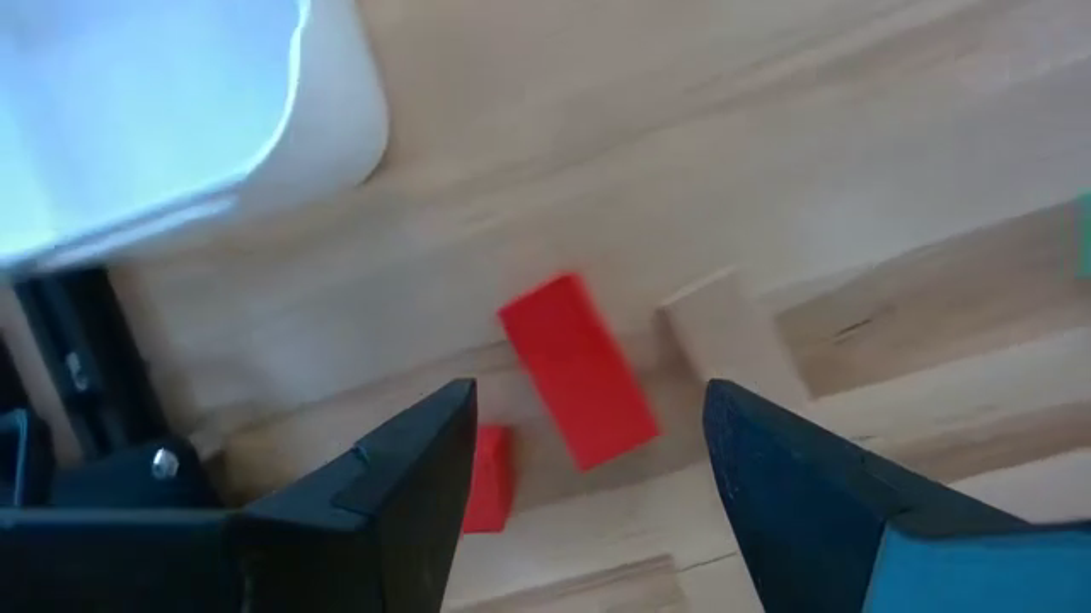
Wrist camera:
true width of the red block near column 566, row 348 (inches) ... 1.2
dist the red block near column 566, row 348 to the wood block near column 721, row 324 (inches) ... 2.4
true length of the red block near column 566, row 348 (inches) ... 2.4
